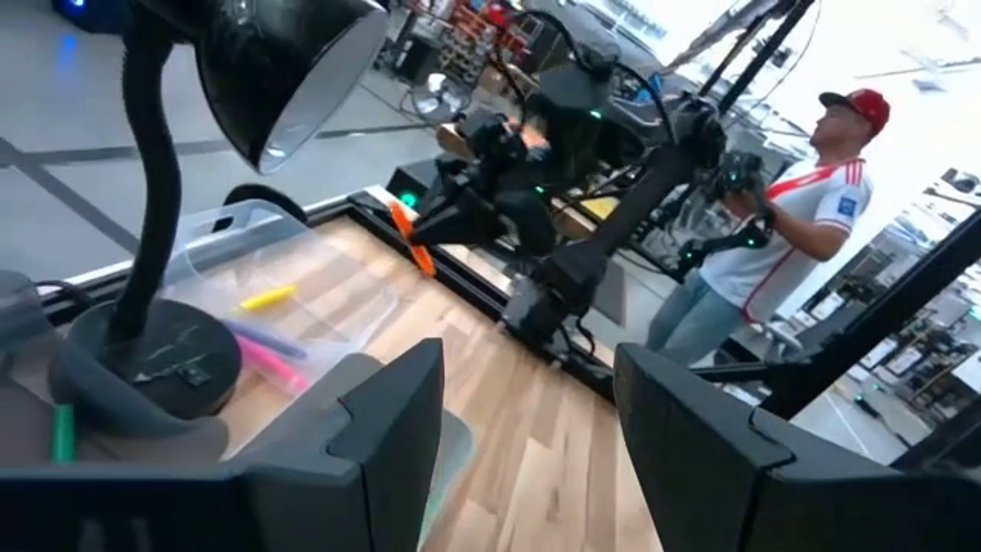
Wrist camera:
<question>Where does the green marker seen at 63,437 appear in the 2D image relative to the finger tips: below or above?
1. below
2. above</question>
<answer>1</answer>
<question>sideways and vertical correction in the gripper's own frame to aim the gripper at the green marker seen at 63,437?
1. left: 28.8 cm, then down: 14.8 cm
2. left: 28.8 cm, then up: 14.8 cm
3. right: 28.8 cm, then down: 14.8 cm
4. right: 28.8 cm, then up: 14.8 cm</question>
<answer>1</answer>
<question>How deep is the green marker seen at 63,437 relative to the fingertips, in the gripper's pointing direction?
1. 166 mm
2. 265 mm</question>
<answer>1</answer>
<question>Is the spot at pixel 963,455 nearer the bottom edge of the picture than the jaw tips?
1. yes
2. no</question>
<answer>1</answer>
